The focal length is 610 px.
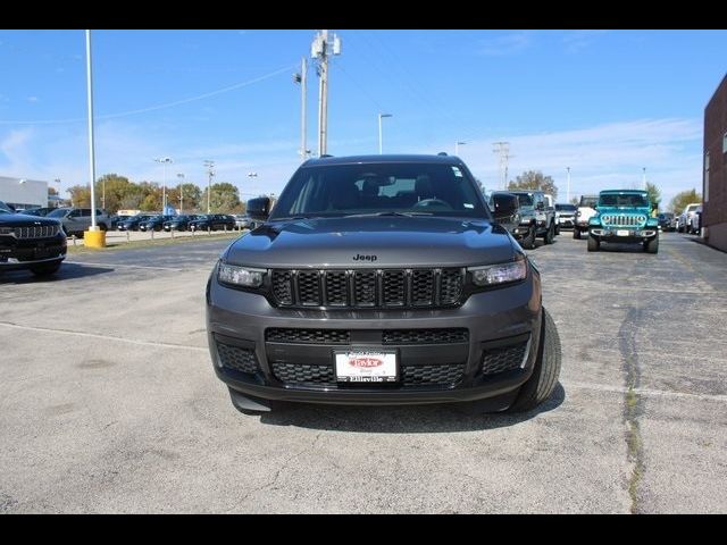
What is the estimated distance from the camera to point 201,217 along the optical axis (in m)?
58.0

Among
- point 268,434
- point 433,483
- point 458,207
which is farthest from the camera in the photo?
point 458,207

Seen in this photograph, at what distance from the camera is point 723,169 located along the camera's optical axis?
72.2ft

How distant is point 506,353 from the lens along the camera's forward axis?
312 centimetres

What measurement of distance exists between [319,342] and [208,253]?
16.8 m

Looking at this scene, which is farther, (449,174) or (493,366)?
(449,174)

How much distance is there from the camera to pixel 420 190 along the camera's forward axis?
4594 millimetres

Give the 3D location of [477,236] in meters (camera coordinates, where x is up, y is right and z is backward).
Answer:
(0.20, 0.64, -3.42)

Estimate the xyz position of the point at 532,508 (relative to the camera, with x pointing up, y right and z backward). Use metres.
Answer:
(-1.00, 0.71, -2.60)

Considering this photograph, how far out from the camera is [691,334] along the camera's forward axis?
618 centimetres

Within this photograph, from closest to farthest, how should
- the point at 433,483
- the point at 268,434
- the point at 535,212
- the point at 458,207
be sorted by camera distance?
the point at 433,483 → the point at 268,434 → the point at 458,207 → the point at 535,212

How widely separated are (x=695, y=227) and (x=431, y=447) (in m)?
39.3

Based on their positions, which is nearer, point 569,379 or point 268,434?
point 268,434

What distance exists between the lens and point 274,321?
304 cm

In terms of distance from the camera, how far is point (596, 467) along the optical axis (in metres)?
2.99

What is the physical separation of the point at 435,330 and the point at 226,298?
1122mm

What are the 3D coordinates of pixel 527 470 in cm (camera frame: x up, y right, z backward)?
(-95, 79, -295)

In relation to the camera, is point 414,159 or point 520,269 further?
point 414,159

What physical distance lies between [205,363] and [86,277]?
777cm

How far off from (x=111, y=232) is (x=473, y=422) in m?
50.2

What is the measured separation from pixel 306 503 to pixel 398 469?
53 cm

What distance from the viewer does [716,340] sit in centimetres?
589

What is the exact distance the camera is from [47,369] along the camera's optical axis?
16.0ft
